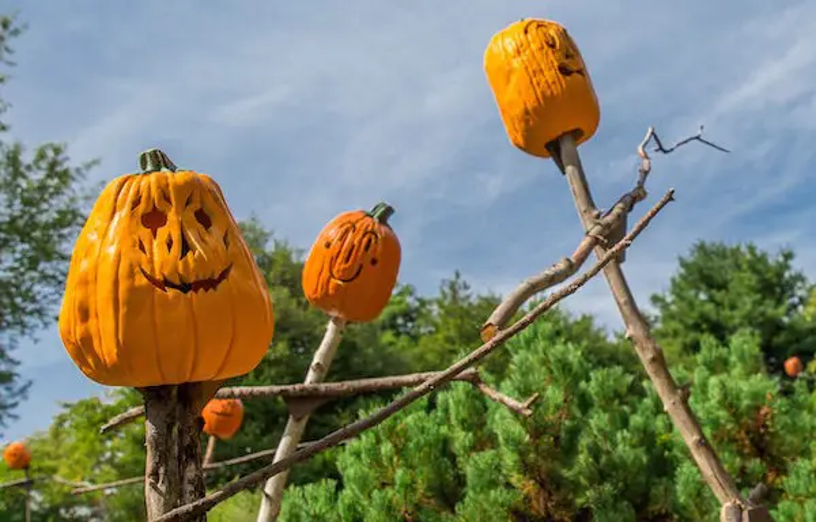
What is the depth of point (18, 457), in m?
3.473
